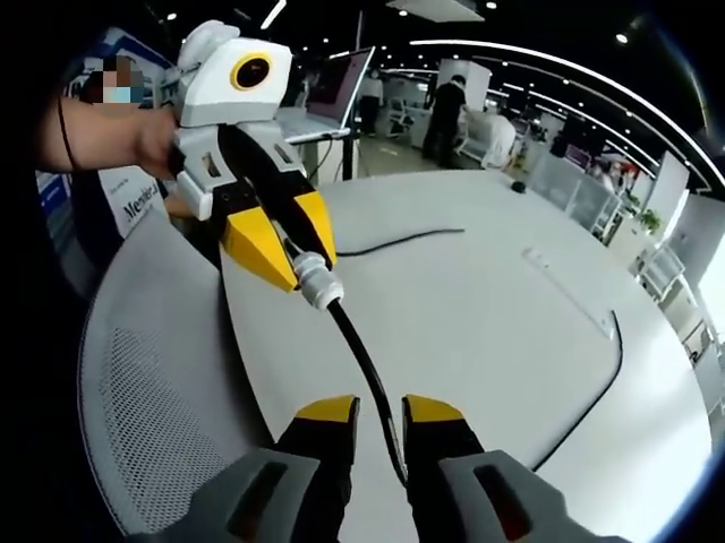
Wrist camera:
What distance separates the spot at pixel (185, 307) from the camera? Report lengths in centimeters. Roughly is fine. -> 24 centimeters
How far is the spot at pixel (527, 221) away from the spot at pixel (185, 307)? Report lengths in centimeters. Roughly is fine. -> 82 centimeters
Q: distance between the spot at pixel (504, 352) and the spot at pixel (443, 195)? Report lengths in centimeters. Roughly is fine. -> 48 centimeters
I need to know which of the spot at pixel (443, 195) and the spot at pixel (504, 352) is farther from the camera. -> the spot at pixel (443, 195)
